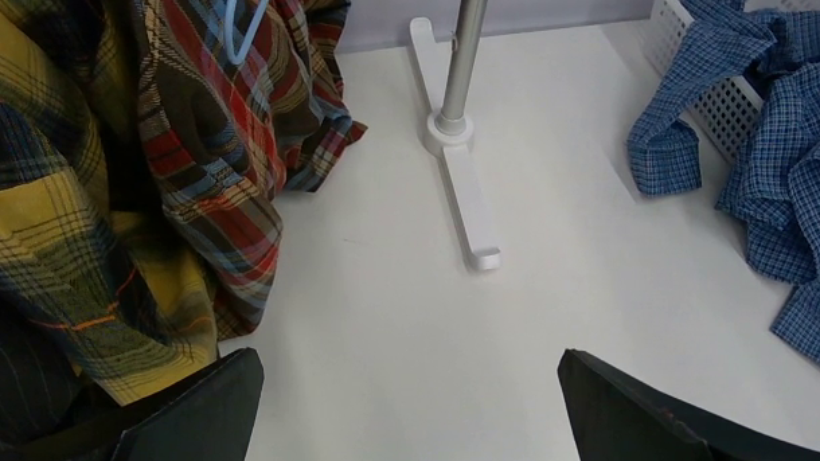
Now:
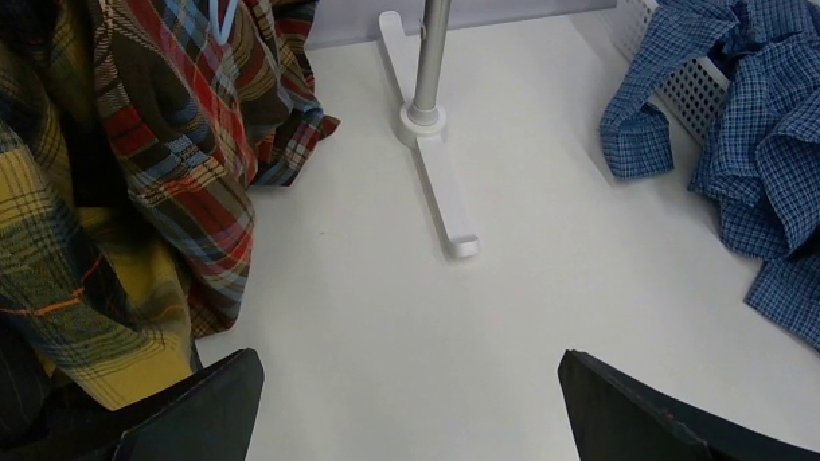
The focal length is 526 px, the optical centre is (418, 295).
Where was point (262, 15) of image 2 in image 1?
[297, 27]
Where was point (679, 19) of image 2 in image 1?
[714, 35]
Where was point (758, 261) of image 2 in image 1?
[787, 287]
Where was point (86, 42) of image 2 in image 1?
[129, 58]
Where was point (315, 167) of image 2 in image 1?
[341, 173]
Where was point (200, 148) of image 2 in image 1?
[235, 169]
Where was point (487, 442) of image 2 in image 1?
[501, 457]
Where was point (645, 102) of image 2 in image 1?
[676, 119]
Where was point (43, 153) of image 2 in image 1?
[84, 168]
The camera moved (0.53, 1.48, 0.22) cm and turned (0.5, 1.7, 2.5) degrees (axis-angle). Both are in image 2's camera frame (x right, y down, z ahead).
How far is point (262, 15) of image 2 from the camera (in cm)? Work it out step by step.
Match in image 1: (297, 27)
Lens distortion: small
Corrected for the turn = (297, 27) rotated by (-0.5, -1.7, -2.5) degrees = (269, 37)
Disparity in y = 37 - 15 = 22 px
Pixels from centre = 37 - 295 = -258 px
Depth = (focal length * move down - pixels from centre * move ahead) / disparity = (526 * 1.48 - (-258) * 0.22) / 22 = (778.48 - (-56.76)) / 22 = 835.24 / 22 = 38.0 cm
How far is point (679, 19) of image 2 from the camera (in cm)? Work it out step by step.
Match in image 1: (714, 35)
Lens distortion: small
Corrected for the turn = (714, 35) rotated by (-0.5, -1.7, -2.5) degrees = (681, 33)
Disparity in y = 33 - 19 = 14 px
Pixels from centre = 33 - 295 = -262 px
Depth = (focal length * move down - pixels from centre * move ahead) / disparity = (526 * 1.48 - (-262) * 0.22) / 14 = (778.48 - (-57.64)) / 14 = 836.12 / 14 = 59.7 cm
